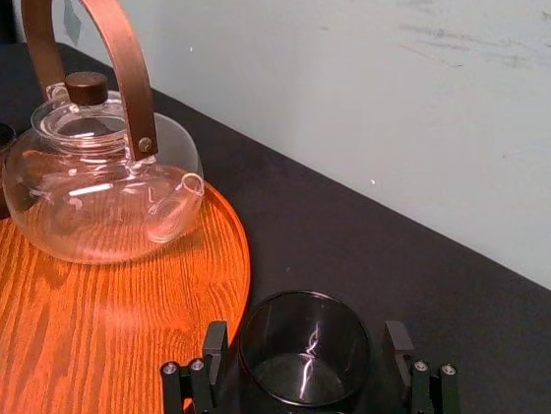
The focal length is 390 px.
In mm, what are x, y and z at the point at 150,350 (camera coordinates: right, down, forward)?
(-79, 90, 244)

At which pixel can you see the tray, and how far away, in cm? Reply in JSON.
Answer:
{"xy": [74, 319], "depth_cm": 25.9}

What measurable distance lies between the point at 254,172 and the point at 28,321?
0.248 metres

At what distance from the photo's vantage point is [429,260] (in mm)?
324

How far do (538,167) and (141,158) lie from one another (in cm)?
28.8

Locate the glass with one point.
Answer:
(302, 364)

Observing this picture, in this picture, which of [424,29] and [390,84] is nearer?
[424,29]

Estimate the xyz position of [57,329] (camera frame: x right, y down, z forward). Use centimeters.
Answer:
(-14.0, 7.9, 25.2)

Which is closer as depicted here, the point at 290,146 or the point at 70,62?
the point at 290,146

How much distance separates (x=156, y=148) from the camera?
0.268 metres

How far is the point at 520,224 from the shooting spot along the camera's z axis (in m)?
0.308

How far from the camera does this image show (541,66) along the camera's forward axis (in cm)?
25.8

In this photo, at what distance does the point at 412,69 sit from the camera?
1.053ft

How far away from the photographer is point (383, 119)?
14.10 inches

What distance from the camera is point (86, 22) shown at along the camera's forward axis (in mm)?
701

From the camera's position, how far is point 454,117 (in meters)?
0.313

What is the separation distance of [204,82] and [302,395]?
42.1 centimetres

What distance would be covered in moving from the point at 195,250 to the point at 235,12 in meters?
0.277

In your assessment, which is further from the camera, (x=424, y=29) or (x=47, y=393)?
(x=424, y=29)
